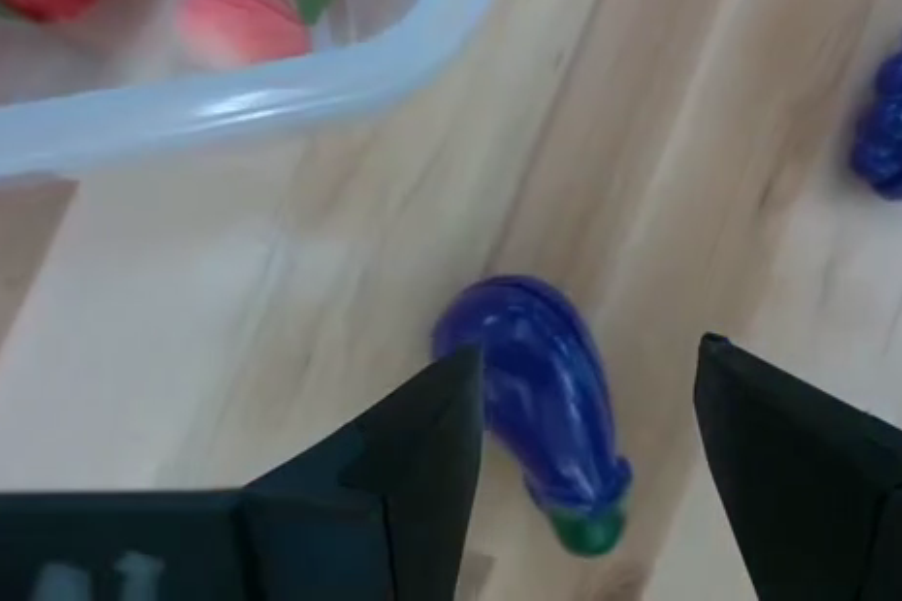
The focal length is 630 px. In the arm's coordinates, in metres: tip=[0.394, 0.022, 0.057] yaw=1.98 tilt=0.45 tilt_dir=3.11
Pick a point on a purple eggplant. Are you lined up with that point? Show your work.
Purple eggplant: at (538, 386)
Where the gripper would land: (544, 351)
Gap right in the picture ~ -0.001 m
Gap up in the picture ~ -0.008 m
Picture right, in the arm's axes = (cos(yaw), sin(yaw)) = (cos(1.98), sin(1.98)) = (-0.398, 0.917)
Picture up, in the arm's axes = (-sin(yaw), cos(yaw)) = (-0.917, -0.398)
Move = gap right * picture right + gap up * picture up = -0.001 * (-0.398, 0.917) + (-0.008) * (-0.917, -0.398) = (0.008, 0.002) m
Goal = tip + move = (0.394, 0.022) + (0.008, 0.002) = (0.402, 0.024) m
Distance to move = sqrt(0.008**2 + 0.002**2) = 0.008 m
Lined up (within 0.02 m)? 0.008 < 0.02, so yes
